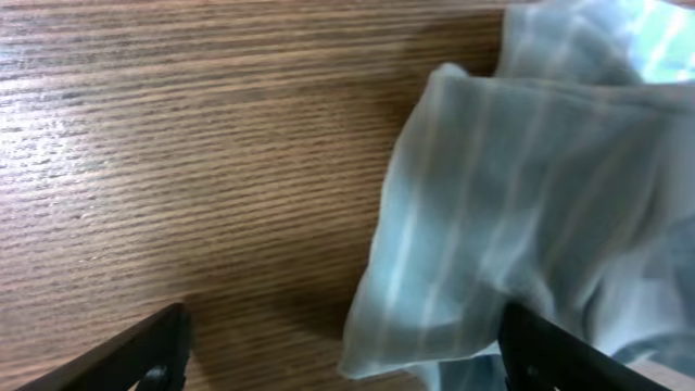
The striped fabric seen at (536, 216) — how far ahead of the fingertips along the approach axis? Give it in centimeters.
1.7 cm
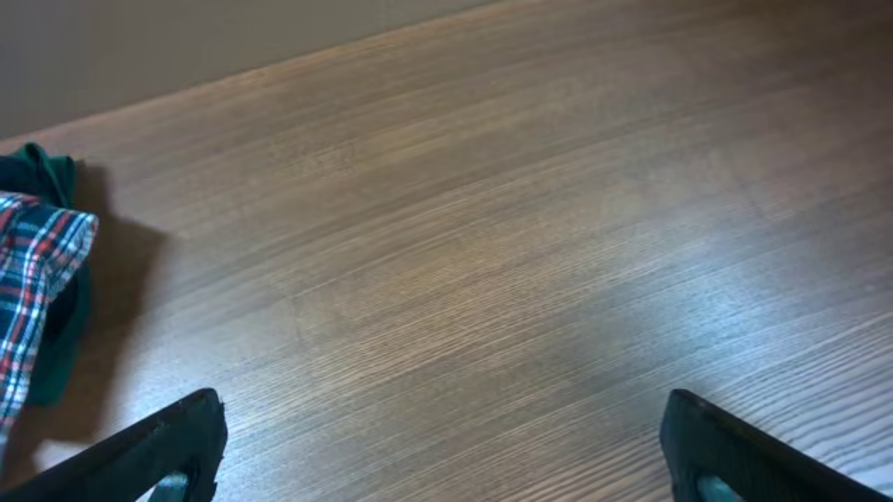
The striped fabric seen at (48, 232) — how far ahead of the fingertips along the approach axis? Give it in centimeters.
25.3 cm
